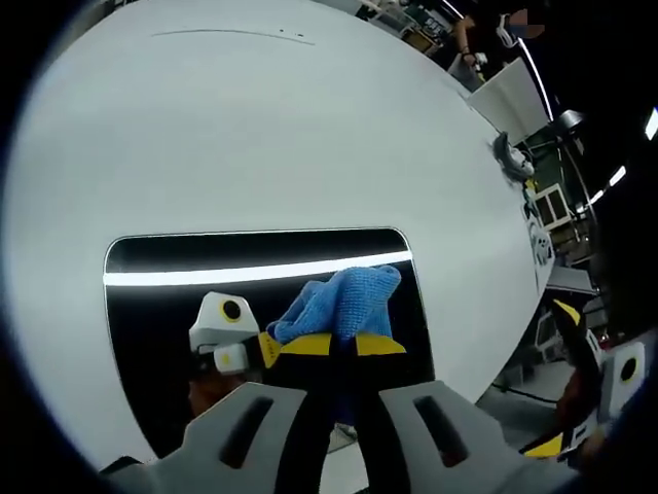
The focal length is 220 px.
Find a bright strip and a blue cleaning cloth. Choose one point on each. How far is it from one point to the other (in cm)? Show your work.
Bright strip: pixel (209, 277), depth ~ 11.0 cm
Blue cleaning cloth: pixel (343, 306), depth ~ 11.5 cm
Gap across the image ~ 7.9 cm
Depth gap = 11.5 - 11.0 = 0.5 cm
Distance = sqrt(gap across the image**2 + depth gap**2) = sqrt(7.9**2 + 0.5**2) = 7.9 cm
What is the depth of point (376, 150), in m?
0.223
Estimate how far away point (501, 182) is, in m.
0.469
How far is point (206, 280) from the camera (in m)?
0.109
